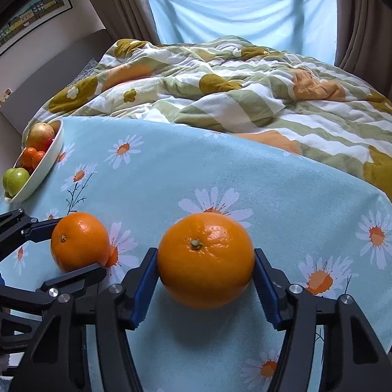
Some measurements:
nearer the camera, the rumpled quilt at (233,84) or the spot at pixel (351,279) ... spot at pixel (351,279)
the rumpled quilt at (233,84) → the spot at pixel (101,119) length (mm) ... 438
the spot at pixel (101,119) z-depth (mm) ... 284
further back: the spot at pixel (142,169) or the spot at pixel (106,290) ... spot at pixel (142,169)
